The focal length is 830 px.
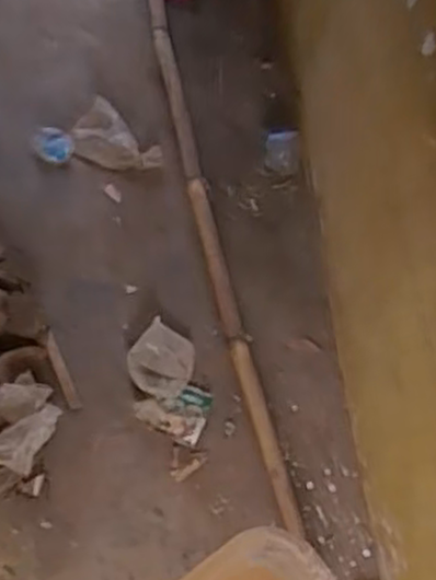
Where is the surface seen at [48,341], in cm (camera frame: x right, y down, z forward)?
(-31.0, 9.6, 150.1)

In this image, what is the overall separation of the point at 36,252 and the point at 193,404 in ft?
1.443

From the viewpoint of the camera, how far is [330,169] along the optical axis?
1.653m

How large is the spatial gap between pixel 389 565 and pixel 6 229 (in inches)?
38.47

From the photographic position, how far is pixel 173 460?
58.82 inches

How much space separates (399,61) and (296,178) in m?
0.513

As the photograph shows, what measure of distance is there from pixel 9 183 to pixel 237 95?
0.524 meters

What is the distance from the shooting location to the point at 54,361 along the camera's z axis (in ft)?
4.900

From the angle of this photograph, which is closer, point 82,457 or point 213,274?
point 82,457

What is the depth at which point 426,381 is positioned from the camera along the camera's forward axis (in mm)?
1226

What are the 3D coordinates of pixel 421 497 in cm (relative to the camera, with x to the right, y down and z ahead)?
(30.6, 31.4, 123.5)

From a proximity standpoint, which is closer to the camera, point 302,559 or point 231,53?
point 302,559

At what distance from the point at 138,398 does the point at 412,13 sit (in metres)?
0.774

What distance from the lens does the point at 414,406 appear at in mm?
1264

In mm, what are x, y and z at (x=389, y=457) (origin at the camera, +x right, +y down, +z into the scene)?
(280, 276, 1347)

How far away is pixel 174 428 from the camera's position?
1513 millimetres

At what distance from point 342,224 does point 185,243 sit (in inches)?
11.97

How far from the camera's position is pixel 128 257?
163.4cm

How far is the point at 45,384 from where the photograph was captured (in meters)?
1.480

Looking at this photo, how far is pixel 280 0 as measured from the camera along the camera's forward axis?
1.836 m

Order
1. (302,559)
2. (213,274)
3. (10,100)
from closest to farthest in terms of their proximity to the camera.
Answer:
(302,559)
(213,274)
(10,100)

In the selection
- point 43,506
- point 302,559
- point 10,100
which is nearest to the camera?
point 302,559
